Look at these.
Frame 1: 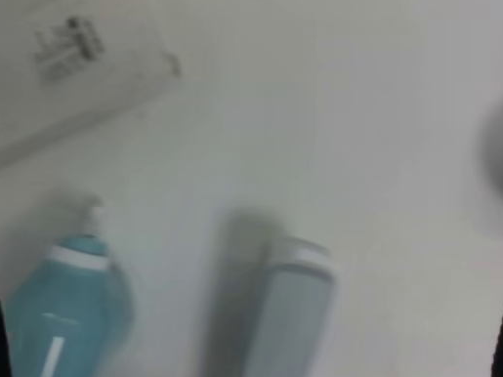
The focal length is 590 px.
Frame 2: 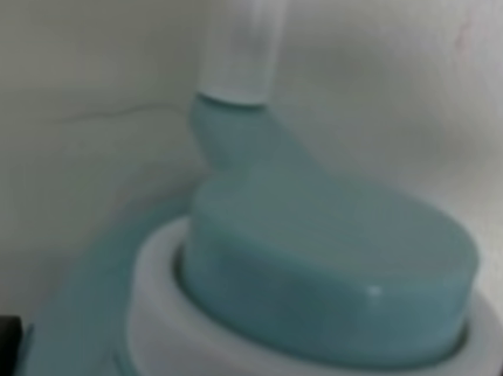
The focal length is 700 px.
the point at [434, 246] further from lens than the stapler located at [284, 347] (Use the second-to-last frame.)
Yes.
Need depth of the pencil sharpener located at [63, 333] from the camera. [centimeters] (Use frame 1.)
About 30cm.
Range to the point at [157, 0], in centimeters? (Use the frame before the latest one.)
About 40cm.
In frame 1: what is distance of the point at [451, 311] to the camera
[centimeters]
About 38cm.
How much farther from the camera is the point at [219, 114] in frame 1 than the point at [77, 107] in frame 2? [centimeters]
27cm.
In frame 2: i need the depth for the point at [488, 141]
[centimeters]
About 13cm.
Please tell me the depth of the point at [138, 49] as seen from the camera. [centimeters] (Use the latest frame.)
About 12cm.
